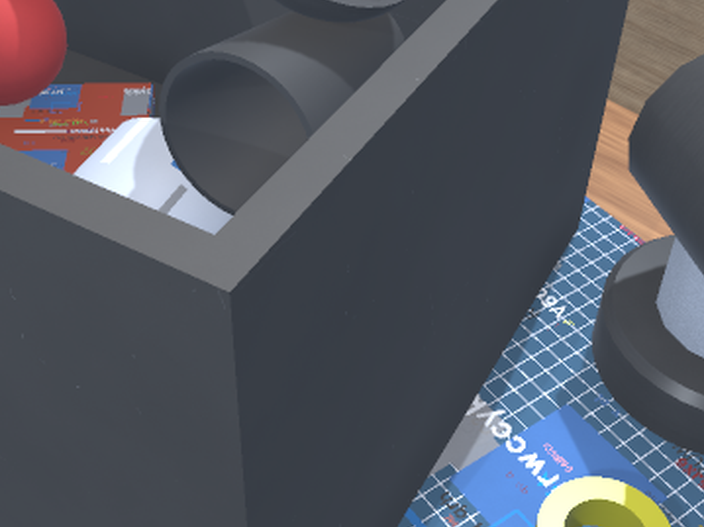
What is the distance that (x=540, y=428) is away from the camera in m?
0.466

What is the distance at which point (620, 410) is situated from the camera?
0.474 meters

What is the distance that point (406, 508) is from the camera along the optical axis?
1.422ft

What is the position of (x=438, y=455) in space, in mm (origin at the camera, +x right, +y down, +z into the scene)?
(36, 80, 450)

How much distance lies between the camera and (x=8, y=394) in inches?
11.77

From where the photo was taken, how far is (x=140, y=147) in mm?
428

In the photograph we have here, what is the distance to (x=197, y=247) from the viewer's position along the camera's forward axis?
0.224 m

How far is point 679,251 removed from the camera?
44.1 cm

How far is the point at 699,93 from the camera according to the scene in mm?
411

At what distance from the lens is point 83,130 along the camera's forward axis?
1.884 feet
